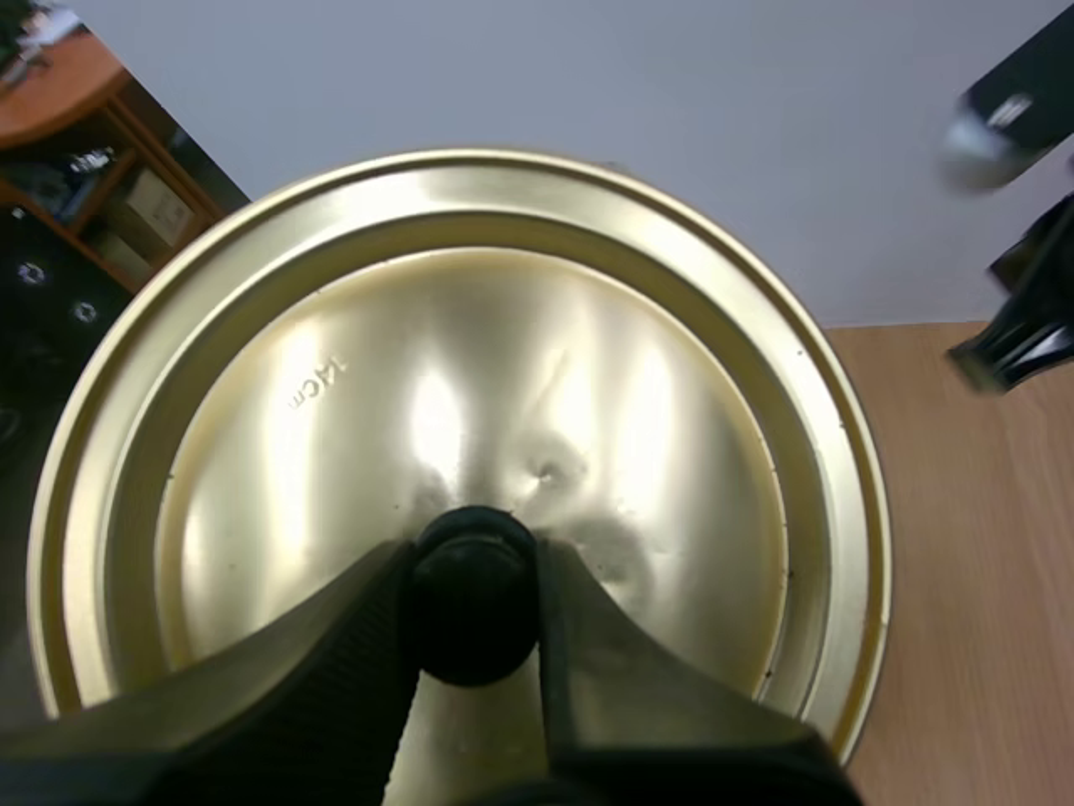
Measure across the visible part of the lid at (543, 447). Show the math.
Real span ~ 16.1 cm
Edges: (63, 420), (876, 466)
Span in pixels = sqrt((876 - 63)**2 + (466 - 420)**2) = 814 px
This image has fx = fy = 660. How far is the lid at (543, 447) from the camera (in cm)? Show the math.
Depth = focal length * real span / span in pixels = 660 * 16.1 / 814 = 13.1 cm
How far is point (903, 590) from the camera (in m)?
0.42
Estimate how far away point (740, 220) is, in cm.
45.3
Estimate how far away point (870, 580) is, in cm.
13.1
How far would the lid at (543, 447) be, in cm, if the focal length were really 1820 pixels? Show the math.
Depth = focal length * real span / span in pixels = 1820 * 16.1 / 814 = 36.0 cm
